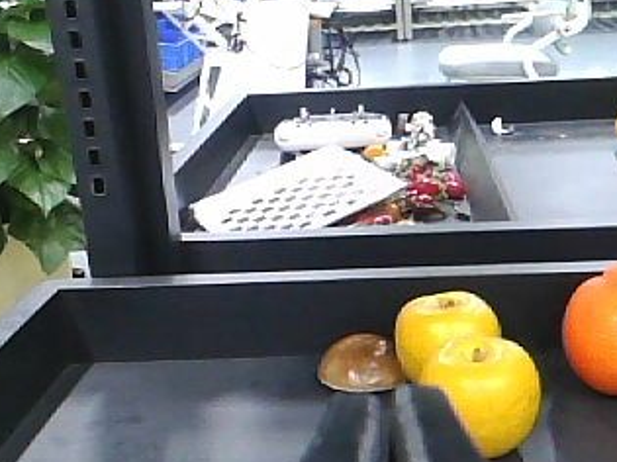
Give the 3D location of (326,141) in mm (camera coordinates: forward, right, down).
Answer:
(1417, 23, -132)

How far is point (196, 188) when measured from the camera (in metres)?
1.274

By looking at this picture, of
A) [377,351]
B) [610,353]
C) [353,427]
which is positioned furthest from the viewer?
[377,351]

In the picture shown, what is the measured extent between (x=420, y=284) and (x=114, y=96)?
1.006 feet

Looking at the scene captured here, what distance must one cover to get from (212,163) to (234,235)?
44.7 cm

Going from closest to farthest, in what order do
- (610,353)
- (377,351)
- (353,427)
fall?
(353,427) < (610,353) < (377,351)

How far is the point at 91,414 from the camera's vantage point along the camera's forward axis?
2.497 ft

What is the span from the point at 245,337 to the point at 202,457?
160 mm

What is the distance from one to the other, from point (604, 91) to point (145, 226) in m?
0.942

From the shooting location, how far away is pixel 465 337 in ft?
2.253

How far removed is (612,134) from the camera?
4.825ft

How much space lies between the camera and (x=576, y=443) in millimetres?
666

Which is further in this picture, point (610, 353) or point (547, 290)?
point (547, 290)

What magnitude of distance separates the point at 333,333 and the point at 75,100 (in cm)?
29.7

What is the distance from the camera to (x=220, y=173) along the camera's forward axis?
1.386m

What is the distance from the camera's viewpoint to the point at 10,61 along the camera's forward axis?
2153 mm

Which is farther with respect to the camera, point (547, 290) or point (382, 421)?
point (547, 290)

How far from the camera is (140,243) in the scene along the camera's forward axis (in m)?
0.865

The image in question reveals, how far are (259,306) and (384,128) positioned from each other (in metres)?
0.664

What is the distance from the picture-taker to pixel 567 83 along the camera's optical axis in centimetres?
154.8

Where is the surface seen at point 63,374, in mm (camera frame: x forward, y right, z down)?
(820, -204, 120)

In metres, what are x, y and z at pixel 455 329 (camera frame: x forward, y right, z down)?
(0.714, 0.109, 0.075)

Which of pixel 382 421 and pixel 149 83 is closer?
pixel 382 421
